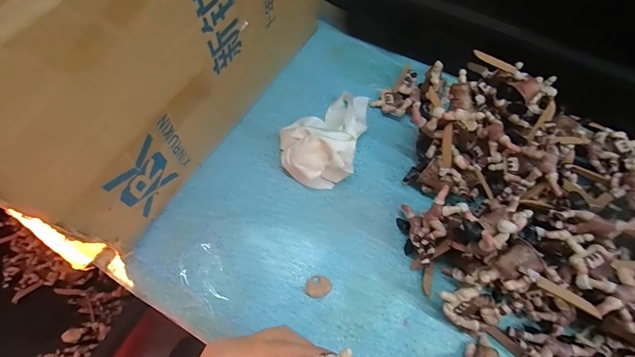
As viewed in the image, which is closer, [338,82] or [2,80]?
[2,80]

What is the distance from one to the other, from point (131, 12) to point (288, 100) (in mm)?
232

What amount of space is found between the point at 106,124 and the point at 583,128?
47.2 centimetres

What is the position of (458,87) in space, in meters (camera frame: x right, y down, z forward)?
(0.152, -0.098, 0.345)

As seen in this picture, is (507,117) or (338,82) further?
(338,82)

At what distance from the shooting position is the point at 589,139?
350 mm

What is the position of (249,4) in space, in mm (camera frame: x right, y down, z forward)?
(-57, -146, 269)

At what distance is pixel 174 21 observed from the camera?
0.672ft

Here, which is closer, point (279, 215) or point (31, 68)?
point (31, 68)

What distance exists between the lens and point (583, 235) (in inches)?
11.06

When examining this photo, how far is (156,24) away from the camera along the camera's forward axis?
0.193 m

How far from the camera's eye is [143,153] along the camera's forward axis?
9.67 inches

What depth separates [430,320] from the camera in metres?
0.313

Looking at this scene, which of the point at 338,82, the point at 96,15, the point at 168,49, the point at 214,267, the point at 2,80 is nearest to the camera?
the point at 2,80

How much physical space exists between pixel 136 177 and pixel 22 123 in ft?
0.349

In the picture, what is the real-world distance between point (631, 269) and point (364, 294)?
21.5 centimetres

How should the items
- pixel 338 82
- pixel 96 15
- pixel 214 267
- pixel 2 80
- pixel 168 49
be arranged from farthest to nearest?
pixel 338 82, pixel 214 267, pixel 168 49, pixel 96 15, pixel 2 80

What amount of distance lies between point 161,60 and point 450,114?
0.243 m

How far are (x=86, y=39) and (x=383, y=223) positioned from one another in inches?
11.41

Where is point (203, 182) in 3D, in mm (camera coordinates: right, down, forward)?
(-124, 4, 346)

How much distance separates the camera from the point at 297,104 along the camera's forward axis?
15.60 inches

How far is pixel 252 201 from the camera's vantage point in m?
0.342

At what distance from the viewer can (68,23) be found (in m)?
0.150
